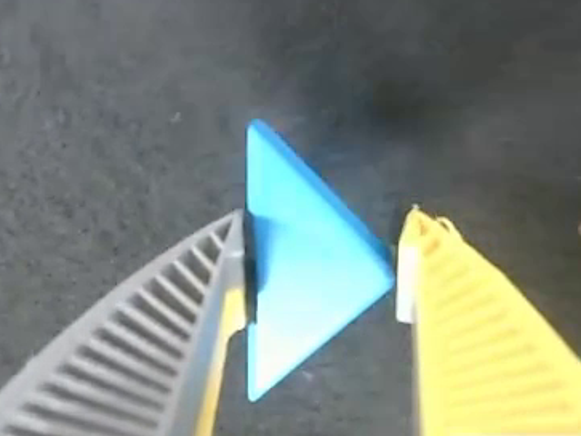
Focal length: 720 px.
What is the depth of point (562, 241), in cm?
15.6
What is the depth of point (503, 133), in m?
0.150
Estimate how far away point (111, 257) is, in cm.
16.9
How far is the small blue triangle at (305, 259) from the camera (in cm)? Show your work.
Physical size ≈ 2.2 cm
Edges: (257, 260), (386, 259)
Size in pixels = √((386 - 257)² + (260 - 259)²) = 129 px
Distance from the camera = focal length · physical size / size in pixels = 720 · 2.2 / 129 = 12.3 cm
